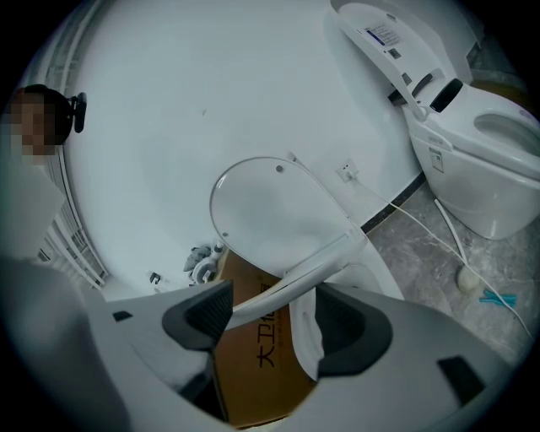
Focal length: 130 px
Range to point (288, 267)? Its depth is about 47.3 centimeters.
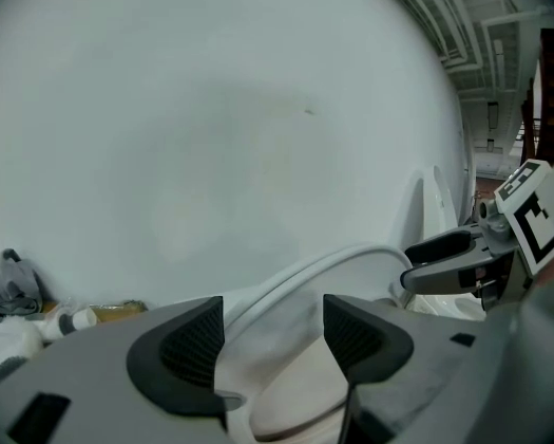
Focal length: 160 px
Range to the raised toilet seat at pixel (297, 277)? Its depth is about 11.1 centimeters.
